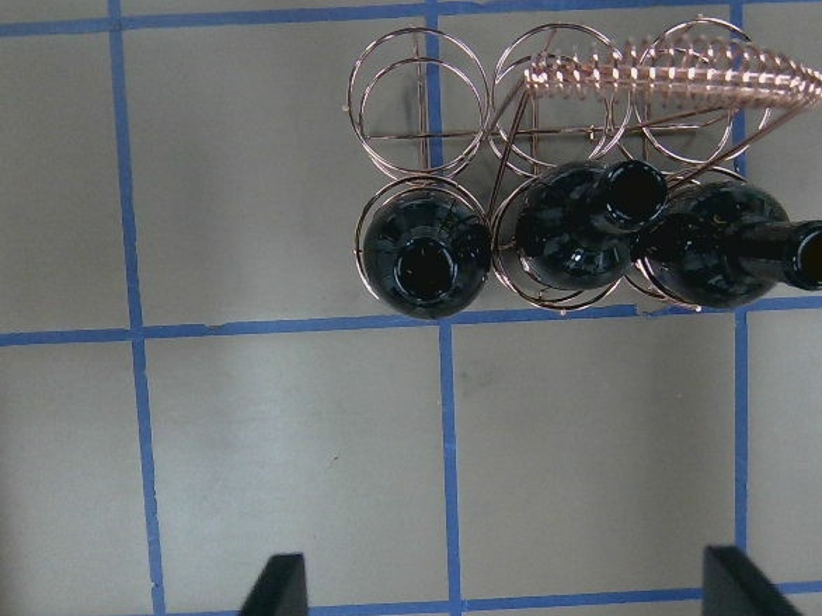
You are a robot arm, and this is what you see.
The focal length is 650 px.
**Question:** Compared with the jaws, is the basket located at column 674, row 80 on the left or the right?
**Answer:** Right, judging by the image.

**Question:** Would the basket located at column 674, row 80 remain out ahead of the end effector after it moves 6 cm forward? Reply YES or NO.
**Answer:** NO.

